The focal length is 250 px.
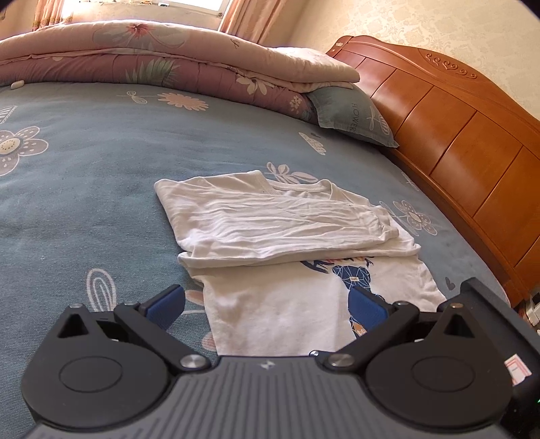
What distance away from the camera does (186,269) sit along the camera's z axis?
0.24m

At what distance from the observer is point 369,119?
90.4 cm

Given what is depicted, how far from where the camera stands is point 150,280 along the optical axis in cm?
21.2

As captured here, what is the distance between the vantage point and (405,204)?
67.7 centimetres

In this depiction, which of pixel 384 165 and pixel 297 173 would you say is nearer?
pixel 297 173

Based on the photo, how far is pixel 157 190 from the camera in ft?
0.95

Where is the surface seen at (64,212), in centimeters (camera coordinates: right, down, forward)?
(-22.8, -1.8, 21.5)

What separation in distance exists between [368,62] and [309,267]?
4.764 feet

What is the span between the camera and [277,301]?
254 millimetres

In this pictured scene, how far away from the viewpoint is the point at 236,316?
0.22 m

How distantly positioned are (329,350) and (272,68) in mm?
898

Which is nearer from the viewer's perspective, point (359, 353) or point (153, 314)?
point (359, 353)

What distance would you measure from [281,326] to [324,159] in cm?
51.7

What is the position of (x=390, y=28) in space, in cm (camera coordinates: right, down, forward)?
(80.3, -129.6, 109.3)

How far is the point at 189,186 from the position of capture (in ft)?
1.05

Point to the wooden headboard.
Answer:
(456, 111)

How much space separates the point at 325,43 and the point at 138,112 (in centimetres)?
185.2

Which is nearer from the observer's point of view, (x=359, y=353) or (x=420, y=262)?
(x=359, y=353)
